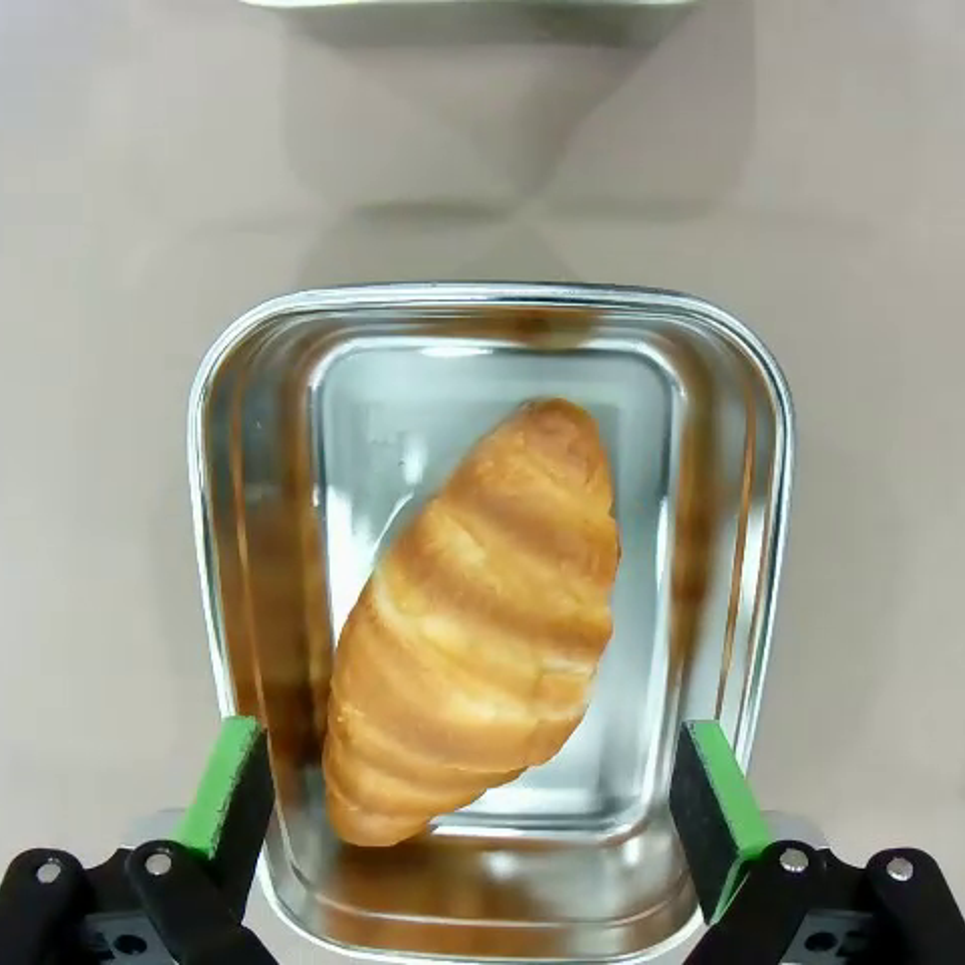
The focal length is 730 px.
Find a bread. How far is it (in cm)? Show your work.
Pixel: (475, 634)
Edge pixels: (365, 590), (595, 669)
Span in the image = √((595 - 365)² + (669 - 590)²) = 243 px
True span ≈ 6.0 cm
Distance from the camera = focal length · true span / span in the image = 730 · 6.0 / 243 = 18.0 cm
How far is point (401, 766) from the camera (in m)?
0.18
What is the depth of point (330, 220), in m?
0.18
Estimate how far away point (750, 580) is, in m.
0.16
